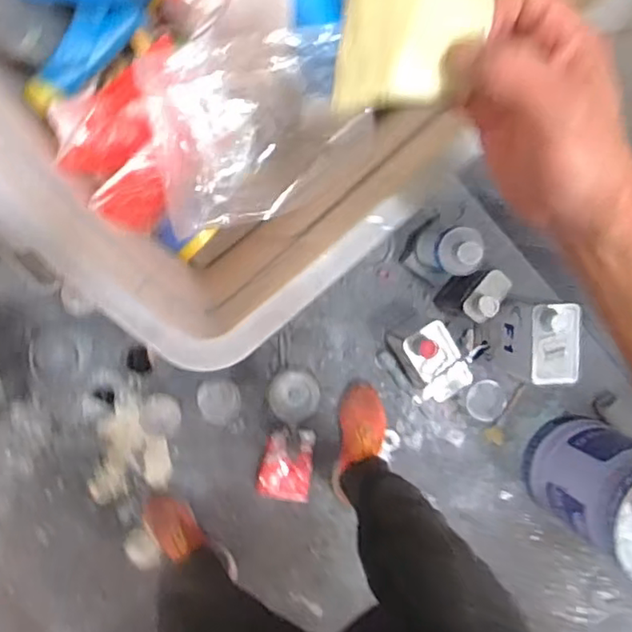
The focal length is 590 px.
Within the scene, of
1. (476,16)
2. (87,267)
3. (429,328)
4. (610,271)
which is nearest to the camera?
(476,16)

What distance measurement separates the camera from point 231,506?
4.948 ft

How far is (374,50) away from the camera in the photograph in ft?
1.065

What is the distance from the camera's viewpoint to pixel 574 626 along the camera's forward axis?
1.641m

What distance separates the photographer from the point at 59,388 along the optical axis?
1348mm

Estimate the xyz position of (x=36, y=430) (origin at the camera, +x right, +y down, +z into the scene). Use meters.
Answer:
(-0.676, 0.275, 1.393)

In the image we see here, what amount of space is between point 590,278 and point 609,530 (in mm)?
1167

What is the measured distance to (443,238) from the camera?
1288 mm

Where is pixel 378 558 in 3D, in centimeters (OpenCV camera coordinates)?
(9.4, 37.7, 97.6)

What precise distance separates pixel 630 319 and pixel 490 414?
1.157 meters

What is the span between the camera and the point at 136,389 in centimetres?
140.0

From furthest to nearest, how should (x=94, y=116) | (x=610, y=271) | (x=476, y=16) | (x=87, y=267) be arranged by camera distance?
(x=94, y=116), (x=87, y=267), (x=610, y=271), (x=476, y=16)

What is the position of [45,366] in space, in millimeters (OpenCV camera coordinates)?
(-618, 114, 1309)

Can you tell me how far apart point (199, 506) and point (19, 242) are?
48.34 inches

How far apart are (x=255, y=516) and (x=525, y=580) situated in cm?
72.2

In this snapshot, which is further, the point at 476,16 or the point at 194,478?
the point at 194,478

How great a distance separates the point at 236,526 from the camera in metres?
1.520

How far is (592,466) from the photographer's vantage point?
1421 mm

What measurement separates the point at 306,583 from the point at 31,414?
0.844 m

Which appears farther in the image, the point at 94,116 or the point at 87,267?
the point at 94,116

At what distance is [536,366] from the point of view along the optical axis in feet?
4.249

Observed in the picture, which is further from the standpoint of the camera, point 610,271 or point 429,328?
point 429,328

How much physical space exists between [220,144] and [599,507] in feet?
3.951
